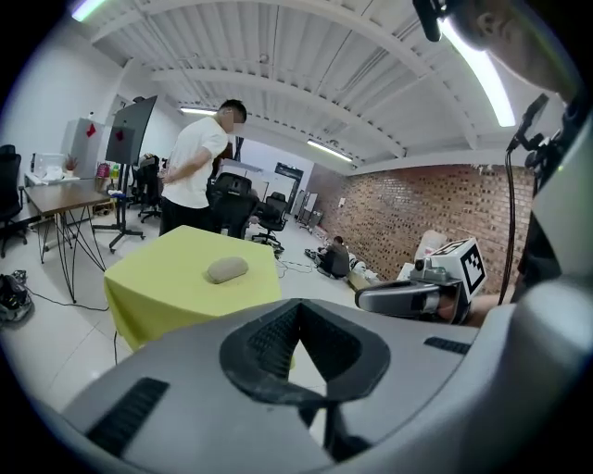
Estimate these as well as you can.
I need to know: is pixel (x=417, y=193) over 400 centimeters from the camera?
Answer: No
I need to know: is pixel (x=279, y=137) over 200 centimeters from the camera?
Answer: Yes
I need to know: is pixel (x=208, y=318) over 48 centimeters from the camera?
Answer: No
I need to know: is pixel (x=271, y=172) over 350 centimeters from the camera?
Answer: Yes
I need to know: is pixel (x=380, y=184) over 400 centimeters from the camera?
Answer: No
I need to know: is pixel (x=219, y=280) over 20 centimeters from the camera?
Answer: Yes
